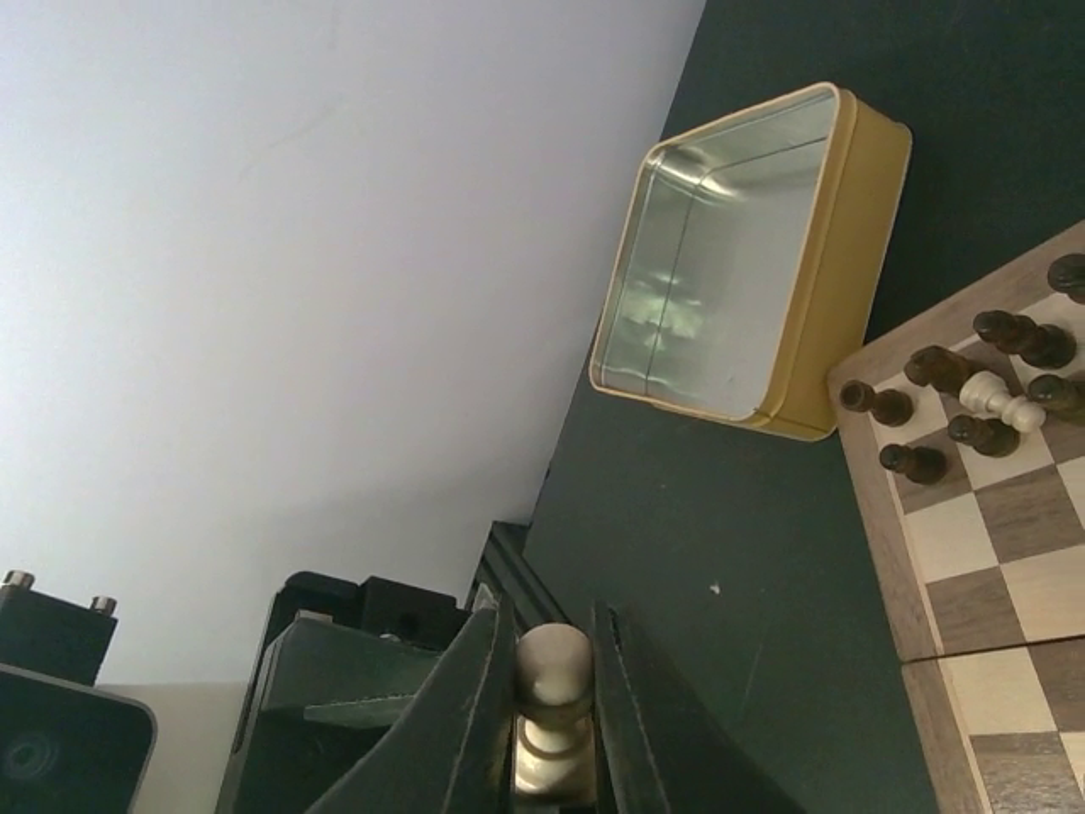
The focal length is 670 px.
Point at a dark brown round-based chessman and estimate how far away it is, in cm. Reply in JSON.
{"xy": [890, 406], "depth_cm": 29.1}
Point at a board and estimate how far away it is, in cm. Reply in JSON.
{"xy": [977, 551], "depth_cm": 25.7}
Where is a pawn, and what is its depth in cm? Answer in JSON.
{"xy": [921, 465], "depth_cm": 27.2}
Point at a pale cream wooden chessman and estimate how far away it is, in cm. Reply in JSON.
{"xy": [985, 394], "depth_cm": 25.4}
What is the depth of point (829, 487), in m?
0.35
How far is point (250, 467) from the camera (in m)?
0.61
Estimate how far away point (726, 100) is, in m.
0.51
